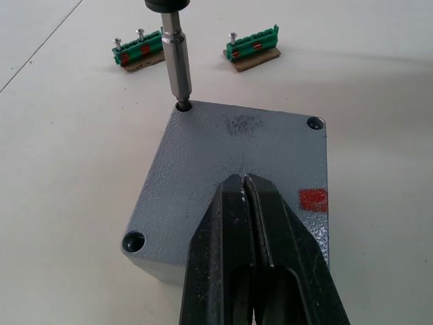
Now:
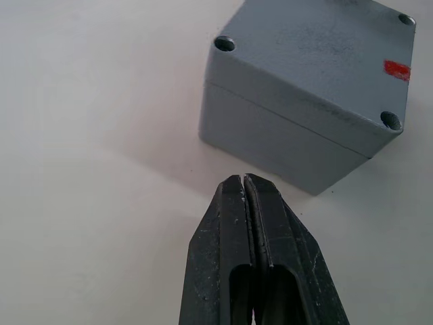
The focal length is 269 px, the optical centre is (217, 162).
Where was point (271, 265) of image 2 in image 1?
on the gripper
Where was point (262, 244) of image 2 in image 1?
on the gripper
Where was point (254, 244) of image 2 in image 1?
on the gripper
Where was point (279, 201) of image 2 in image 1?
on the gripper
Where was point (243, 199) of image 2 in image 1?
on the gripper
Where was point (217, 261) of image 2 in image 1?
on the gripper
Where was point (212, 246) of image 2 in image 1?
on the gripper
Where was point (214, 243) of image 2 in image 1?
on the gripper
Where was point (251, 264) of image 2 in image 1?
on the gripper
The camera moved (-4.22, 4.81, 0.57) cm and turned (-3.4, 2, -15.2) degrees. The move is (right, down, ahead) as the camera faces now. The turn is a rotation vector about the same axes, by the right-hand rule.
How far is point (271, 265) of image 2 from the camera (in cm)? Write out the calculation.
Same point in image 1: it moves with the camera, so can't triangulate
Depth ≈ 5.6 cm
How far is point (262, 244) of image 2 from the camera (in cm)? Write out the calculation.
Same point in image 1: it moves with the camera, so can't triangulate
Depth ≈ 6.1 cm
